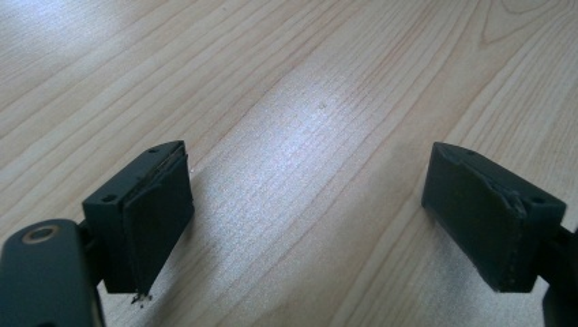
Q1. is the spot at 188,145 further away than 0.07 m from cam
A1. Yes.

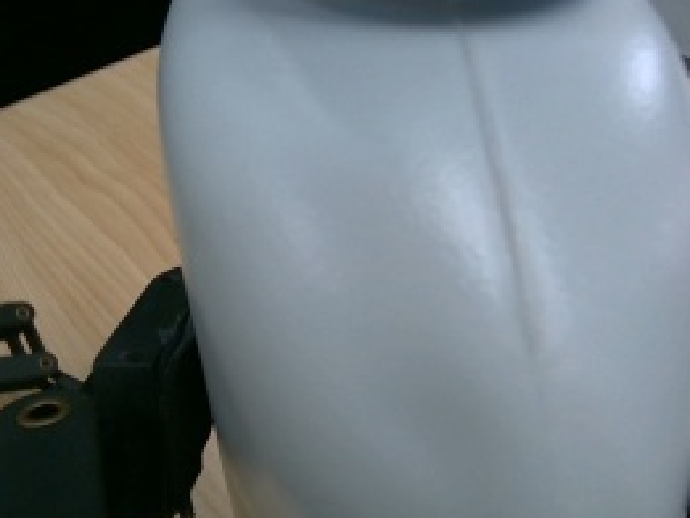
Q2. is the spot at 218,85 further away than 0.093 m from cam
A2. No.

